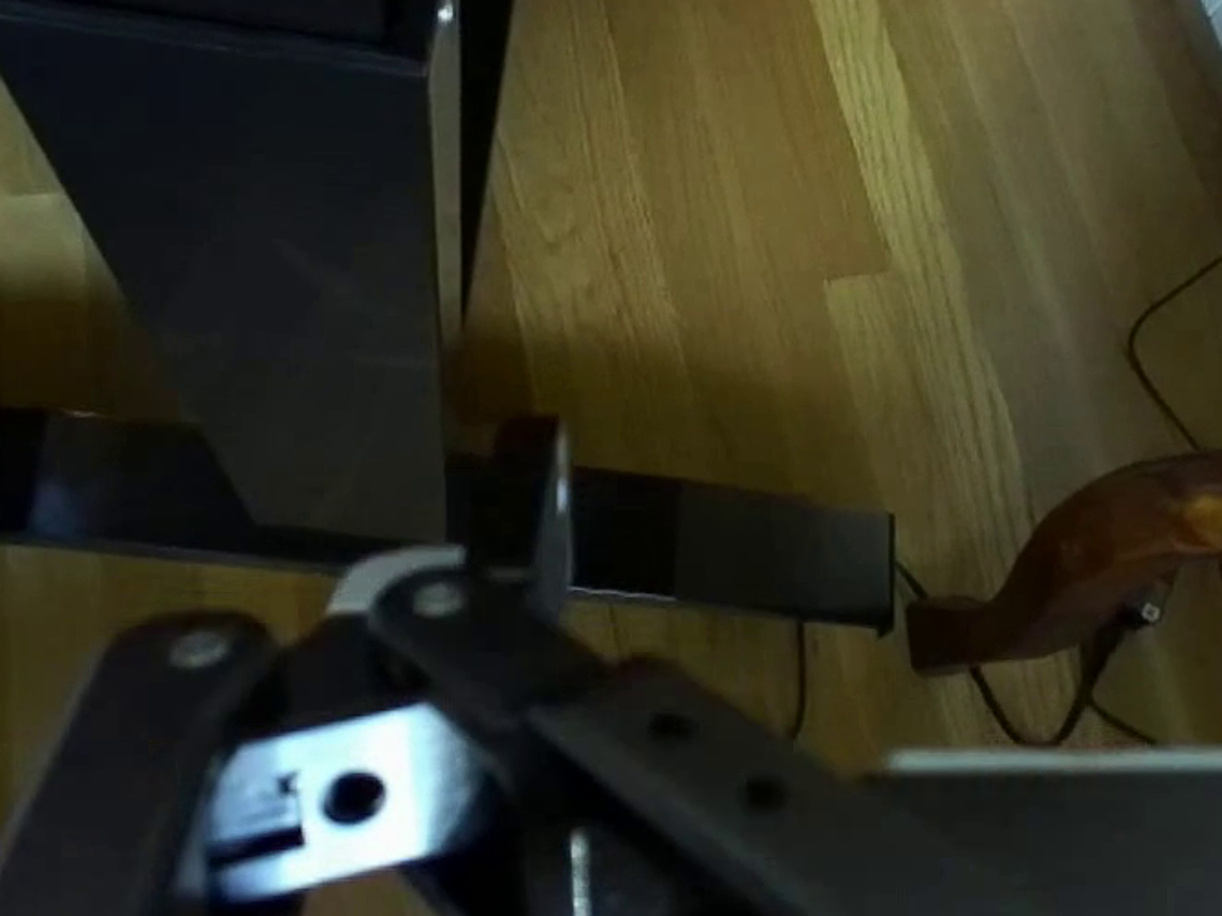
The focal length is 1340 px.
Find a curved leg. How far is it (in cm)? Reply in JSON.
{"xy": [1155, 523], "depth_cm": 56.5}
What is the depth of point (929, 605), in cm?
88.1
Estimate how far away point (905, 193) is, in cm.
105.5
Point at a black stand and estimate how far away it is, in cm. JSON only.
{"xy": [273, 233], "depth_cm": 38.8}
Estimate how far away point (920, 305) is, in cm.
101.6
